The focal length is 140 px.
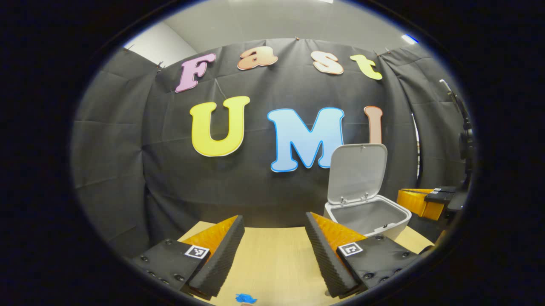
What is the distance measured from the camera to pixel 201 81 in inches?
22.27

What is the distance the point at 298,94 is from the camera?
0.544 metres

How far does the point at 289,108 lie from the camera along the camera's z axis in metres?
0.544

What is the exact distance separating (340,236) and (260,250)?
48.2 centimetres

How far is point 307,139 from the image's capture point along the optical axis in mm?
539

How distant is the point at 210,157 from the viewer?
578 mm

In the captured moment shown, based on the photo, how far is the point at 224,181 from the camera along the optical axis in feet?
1.908

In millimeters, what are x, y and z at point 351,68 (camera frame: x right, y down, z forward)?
(428, -546, 512)

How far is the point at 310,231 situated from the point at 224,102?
0.627 m

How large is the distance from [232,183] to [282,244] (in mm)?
373

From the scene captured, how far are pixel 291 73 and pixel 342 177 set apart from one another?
56.6 cm

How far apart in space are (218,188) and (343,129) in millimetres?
640

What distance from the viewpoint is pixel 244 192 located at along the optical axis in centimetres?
58.2

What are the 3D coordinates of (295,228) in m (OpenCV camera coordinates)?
(0.102, 0.397, 0.556)

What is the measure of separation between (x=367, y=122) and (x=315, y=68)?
0.393 meters

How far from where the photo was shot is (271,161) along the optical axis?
569 mm

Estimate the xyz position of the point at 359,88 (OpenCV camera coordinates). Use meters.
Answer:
(0.434, -0.386, 0.512)

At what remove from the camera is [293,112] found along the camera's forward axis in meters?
0.539
